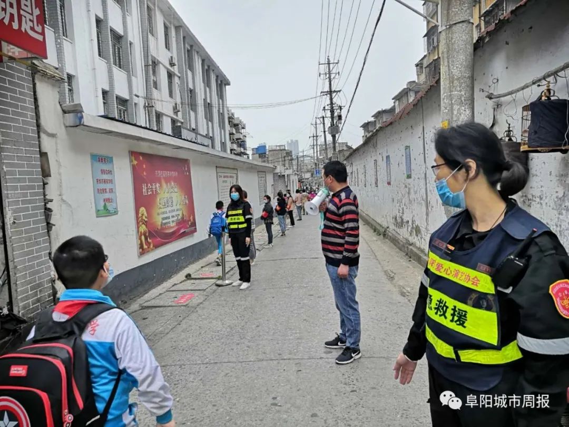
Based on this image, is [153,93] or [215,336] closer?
[215,336]

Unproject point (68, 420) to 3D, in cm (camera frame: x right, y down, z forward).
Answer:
(-75, 72, 135)

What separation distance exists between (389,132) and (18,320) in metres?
9.88

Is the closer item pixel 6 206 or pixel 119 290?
pixel 6 206

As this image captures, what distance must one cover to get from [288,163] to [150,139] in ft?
180

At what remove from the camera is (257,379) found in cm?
344

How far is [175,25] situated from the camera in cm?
2597

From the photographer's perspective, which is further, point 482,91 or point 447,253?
point 482,91

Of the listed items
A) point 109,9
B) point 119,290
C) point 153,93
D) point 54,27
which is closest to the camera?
point 119,290

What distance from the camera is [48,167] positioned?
4.59m

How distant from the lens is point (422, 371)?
3.50 meters

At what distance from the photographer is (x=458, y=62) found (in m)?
4.28

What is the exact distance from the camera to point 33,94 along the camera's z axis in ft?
14.4

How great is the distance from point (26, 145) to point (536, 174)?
17.6 ft

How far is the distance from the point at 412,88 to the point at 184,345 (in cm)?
2776

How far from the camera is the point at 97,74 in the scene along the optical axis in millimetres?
17234

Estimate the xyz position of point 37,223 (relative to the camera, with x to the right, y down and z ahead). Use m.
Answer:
(-2.79, 0.12, 4.37)

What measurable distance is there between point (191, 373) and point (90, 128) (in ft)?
11.7

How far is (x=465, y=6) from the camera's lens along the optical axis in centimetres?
413

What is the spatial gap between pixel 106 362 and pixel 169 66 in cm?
2650

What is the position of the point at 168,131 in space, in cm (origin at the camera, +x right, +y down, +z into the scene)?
(-746, -529, 2497)

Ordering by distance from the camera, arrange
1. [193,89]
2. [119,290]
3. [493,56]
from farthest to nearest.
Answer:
[193,89] → [119,290] → [493,56]

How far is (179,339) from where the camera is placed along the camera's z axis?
15.1ft
